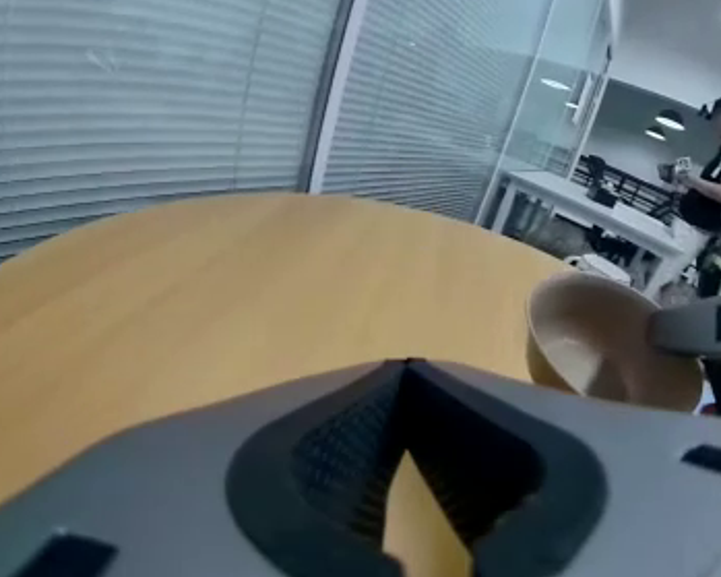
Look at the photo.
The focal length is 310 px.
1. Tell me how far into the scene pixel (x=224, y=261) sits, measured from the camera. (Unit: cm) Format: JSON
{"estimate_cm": 34.7}
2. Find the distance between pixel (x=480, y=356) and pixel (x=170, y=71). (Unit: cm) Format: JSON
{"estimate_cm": 55.6}
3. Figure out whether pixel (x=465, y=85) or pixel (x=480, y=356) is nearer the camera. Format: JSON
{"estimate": "pixel (x=480, y=356)"}
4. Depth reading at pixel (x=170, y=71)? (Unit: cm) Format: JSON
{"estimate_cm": 35.2}
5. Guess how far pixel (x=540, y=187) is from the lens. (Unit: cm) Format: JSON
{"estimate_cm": 140.2}
